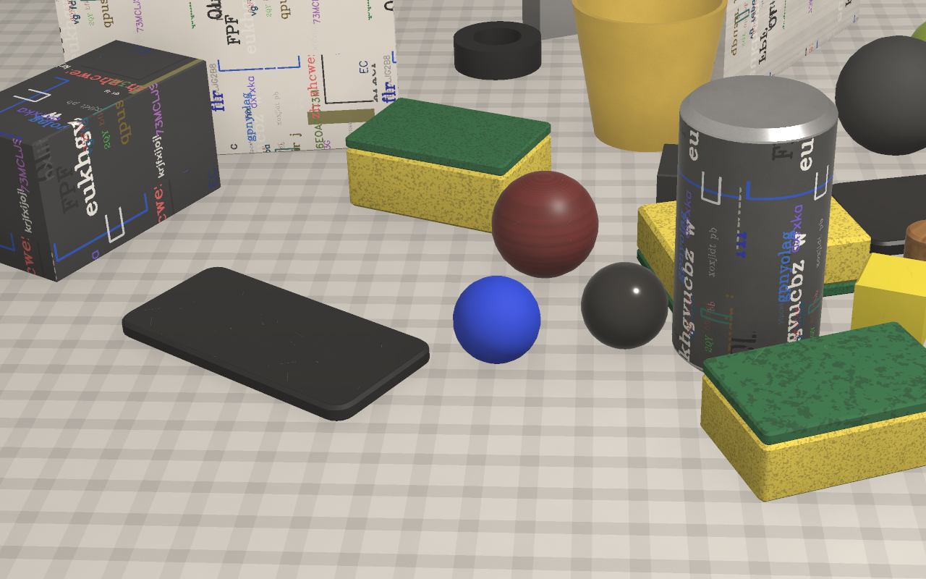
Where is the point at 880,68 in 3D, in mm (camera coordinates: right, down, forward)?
(227, -120, 878)

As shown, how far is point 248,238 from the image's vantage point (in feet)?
2.798

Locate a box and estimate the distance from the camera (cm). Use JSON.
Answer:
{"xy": [101, 154], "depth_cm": 82.1}

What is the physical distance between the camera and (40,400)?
2.367ft

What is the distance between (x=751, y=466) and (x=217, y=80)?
0.427 meters

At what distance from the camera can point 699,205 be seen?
26.86 inches

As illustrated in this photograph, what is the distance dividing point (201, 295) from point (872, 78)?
1.252 feet

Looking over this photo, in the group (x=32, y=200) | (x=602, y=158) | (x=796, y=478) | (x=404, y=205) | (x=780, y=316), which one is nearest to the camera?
(x=796, y=478)

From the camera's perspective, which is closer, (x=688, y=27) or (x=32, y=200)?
(x=32, y=200)

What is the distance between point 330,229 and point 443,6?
35.1 cm

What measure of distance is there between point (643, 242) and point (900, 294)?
0.136 metres

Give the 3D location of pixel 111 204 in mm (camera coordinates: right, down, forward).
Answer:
(-182, -44, 836)

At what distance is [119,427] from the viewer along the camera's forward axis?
701 millimetres

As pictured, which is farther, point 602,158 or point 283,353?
point 602,158

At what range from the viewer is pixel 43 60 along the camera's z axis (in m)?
1.093

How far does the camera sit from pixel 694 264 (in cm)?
69.7

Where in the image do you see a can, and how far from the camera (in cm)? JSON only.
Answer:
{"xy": [751, 215], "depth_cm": 67.0}

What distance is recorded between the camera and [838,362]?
664 millimetres

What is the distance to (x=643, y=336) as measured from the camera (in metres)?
0.725
